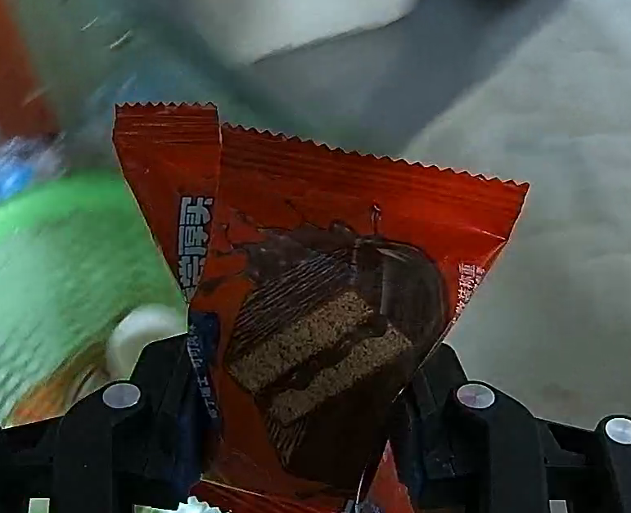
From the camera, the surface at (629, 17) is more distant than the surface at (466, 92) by 7.4 cm.
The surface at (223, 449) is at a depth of 8.6 cm.
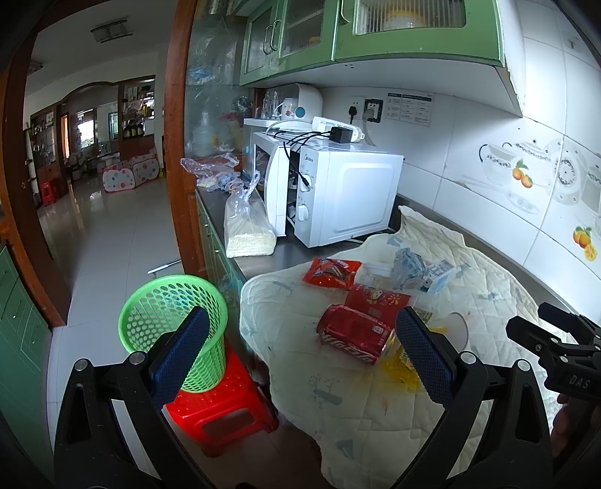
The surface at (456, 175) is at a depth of 52.7 cm.
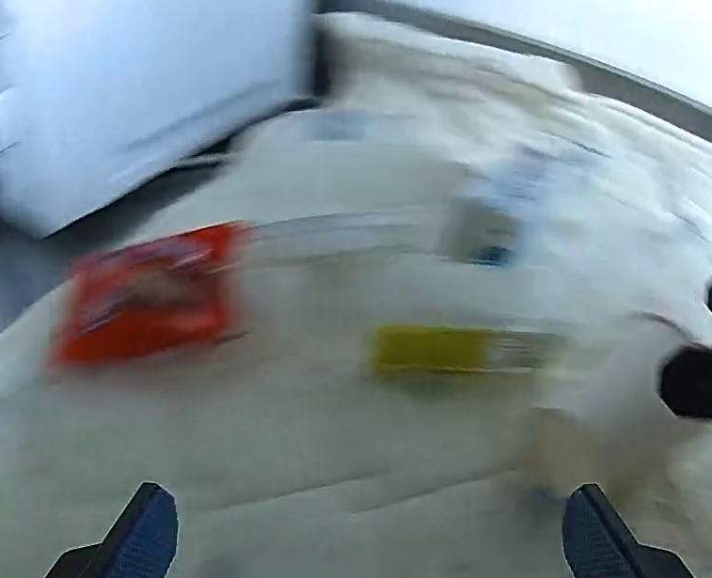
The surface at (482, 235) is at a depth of 33.9 cm.
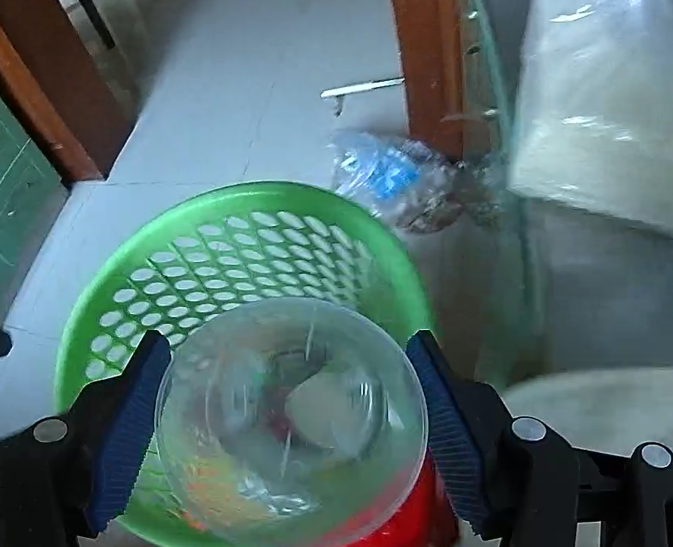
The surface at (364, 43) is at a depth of 166.3 cm.
